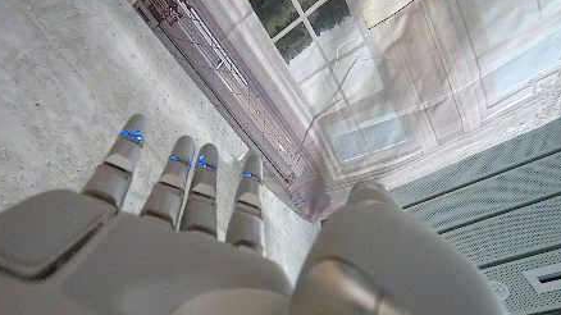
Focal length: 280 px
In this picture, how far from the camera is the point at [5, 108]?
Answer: 13.0 in
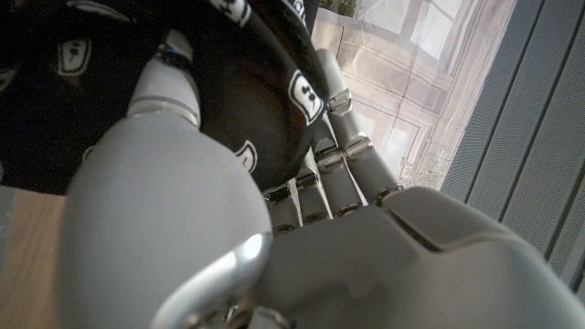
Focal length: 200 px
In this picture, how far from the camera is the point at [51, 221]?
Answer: 13.3 in
